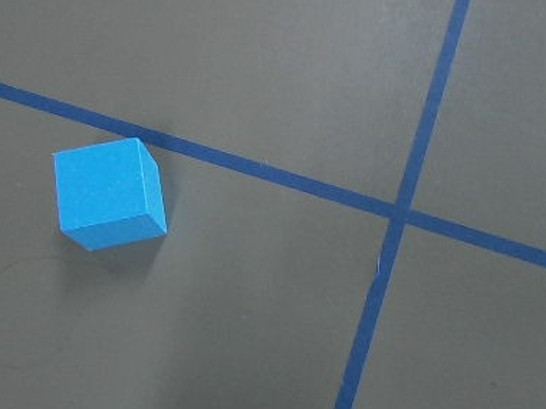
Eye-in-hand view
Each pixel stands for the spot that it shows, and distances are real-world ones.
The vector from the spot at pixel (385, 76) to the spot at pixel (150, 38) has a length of 0.17 m.
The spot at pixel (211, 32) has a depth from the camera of 0.47 m.
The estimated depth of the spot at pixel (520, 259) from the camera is 0.40 m.
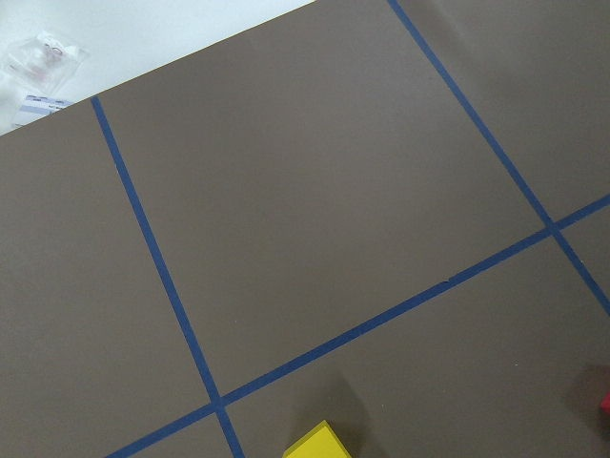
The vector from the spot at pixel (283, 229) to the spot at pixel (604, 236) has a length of 0.35 m.
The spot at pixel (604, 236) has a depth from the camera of 0.48 m.
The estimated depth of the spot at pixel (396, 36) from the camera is 0.56 m.
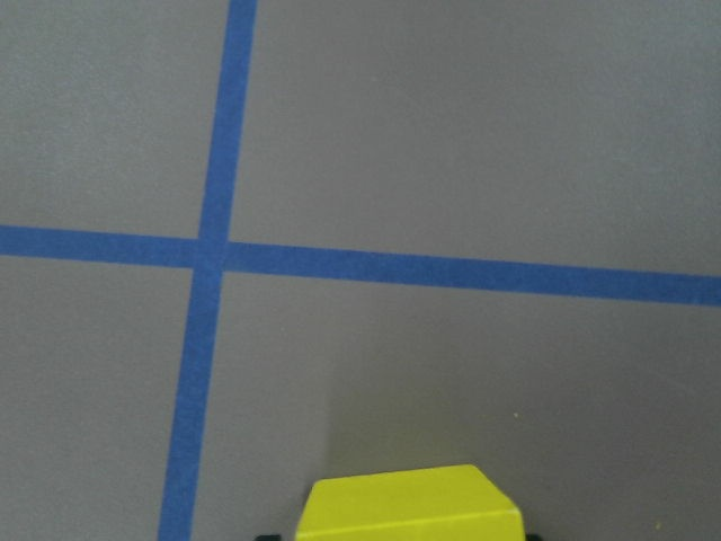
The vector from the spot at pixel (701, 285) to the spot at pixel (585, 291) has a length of 0.04 m.
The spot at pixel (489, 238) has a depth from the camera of 0.17 m.
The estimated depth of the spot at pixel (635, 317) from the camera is 0.17 m.
